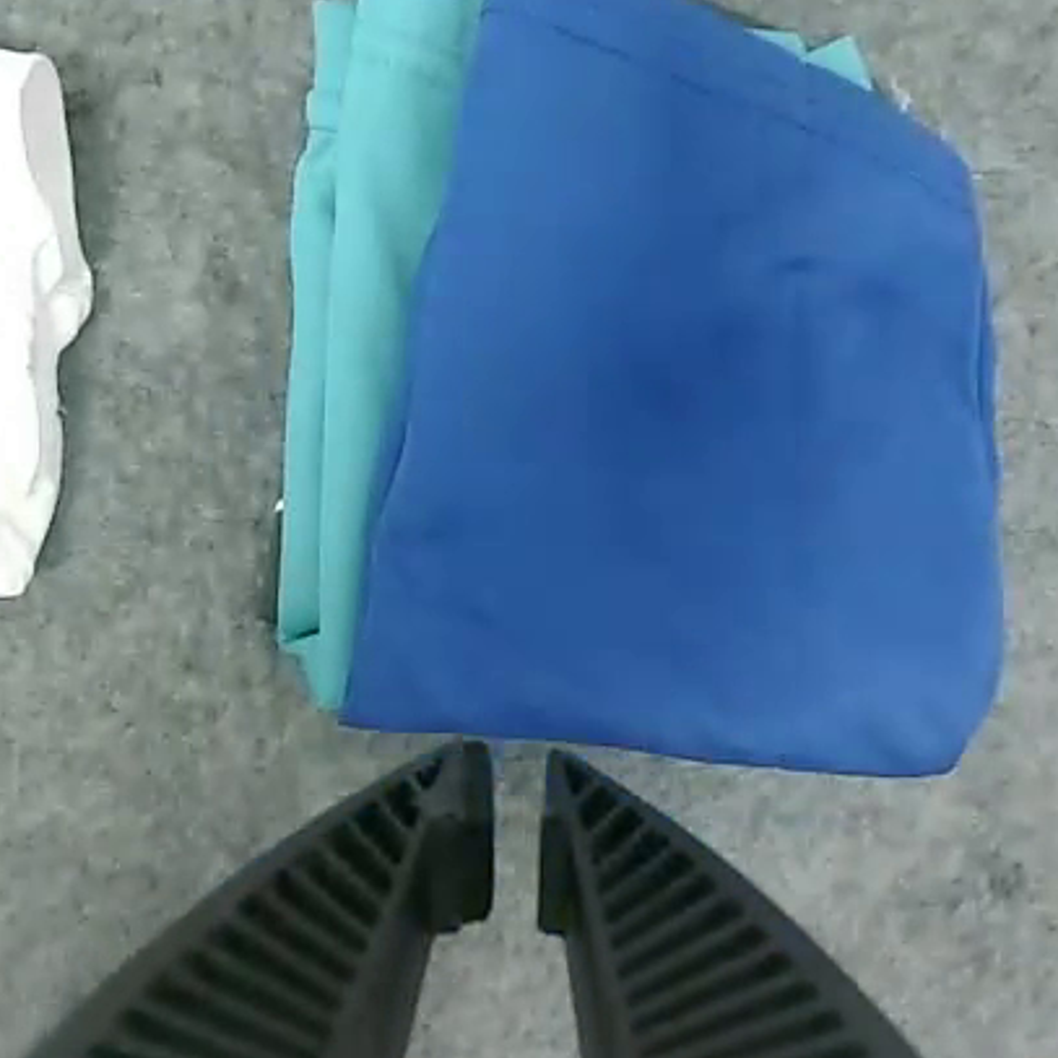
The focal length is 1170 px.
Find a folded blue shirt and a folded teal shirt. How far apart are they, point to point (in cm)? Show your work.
Folded blue shirt: at (692, 380), depth ≈ 26.6 cm
Folded teal shirt: at (336, 354), depth ≈ 25.8 cm
Offset in the image plane ≈ 7.9 cm
Depth offset = 26.6 - 25.8 = 0.8 cm
Distance = sqrt(offset in the image plane^2 + depth offset^2) = sqrt(7.9^2 + 0.8^2) = 7.9 cm
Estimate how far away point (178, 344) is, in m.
0.285
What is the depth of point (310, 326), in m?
0.267
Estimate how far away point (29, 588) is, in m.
0.275
